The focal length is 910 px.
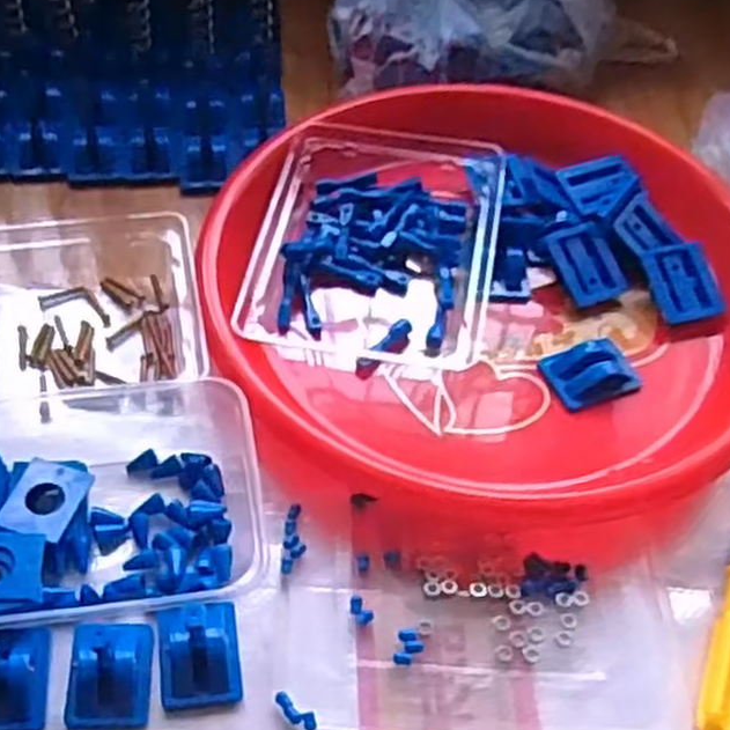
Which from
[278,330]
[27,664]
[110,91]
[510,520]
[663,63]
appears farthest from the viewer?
[663,63]

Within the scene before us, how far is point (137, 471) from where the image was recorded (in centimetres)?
42.7

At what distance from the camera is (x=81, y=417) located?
44.9cm

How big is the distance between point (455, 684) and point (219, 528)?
0.407ft

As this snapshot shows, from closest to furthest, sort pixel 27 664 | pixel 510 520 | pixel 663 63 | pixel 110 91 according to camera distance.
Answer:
1. pixel 27 664
2. pixel 510 520
3. pixel 110 91
4. pixel 663 63

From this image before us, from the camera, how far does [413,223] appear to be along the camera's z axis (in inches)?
21.03

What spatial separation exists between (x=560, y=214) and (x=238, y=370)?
0.735ft

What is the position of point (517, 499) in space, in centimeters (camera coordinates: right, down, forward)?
(7.0, 6.3, 43.0)

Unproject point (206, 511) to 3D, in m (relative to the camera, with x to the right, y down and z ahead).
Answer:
(-0.073, 0.068, 0.412)

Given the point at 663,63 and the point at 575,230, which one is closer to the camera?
the point at 575,230

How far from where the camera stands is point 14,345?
0.473 m

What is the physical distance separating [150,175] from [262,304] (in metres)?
0.147

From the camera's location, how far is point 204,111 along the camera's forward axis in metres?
0.578

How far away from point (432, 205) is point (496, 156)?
47mm

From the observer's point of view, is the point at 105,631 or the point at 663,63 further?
the point at 663,63

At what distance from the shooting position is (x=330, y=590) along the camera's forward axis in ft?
1.310

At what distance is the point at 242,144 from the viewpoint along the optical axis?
1.870 ft

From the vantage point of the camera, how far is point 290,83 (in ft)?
2.107

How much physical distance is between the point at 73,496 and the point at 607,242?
31.9 centimetres

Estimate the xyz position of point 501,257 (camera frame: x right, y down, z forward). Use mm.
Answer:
(74, -58, 519)

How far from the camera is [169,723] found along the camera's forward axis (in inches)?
14.07

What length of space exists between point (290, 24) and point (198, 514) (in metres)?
0.412
